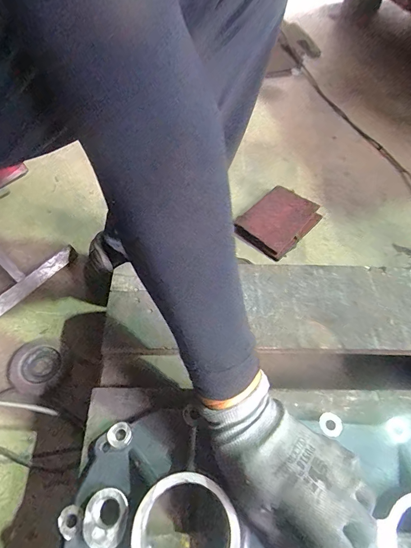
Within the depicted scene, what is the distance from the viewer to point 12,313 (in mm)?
572

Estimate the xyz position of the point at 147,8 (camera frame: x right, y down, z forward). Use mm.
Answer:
(-32, -146, 190)

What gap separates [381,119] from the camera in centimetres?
90.3

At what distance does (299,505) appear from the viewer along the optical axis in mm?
254

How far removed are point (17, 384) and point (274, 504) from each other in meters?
0.406

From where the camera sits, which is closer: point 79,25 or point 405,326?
point 79,25

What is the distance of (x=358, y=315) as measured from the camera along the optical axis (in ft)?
1.458

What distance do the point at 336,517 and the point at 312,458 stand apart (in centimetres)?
3.9

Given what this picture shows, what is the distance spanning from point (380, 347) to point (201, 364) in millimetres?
260

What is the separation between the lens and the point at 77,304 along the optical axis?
0.589 meters

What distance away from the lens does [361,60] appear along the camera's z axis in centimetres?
101.9

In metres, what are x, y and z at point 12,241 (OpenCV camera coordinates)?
(-0.363, -0.060, 0.649)

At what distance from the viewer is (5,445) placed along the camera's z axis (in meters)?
0.469

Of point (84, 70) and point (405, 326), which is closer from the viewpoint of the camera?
point (84, 70)

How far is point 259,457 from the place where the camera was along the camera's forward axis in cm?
27.2

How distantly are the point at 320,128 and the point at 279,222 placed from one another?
15.49 inches

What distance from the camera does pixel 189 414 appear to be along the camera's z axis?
1.183 feet

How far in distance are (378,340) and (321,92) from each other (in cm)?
78.8

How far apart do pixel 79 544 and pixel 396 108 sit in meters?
1.097

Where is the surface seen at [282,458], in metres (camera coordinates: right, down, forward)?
(0.060, 0.143, 0.271)

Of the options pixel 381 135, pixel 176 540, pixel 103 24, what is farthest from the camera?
pixel 381 135

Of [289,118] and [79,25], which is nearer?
[79,25]

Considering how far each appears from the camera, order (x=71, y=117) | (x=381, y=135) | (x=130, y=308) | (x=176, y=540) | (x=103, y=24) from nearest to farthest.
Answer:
(x=103, y=24)
(x=71, y=117)
(x=176, y=540)
(x=130, y=308)
(x=381, y=135)
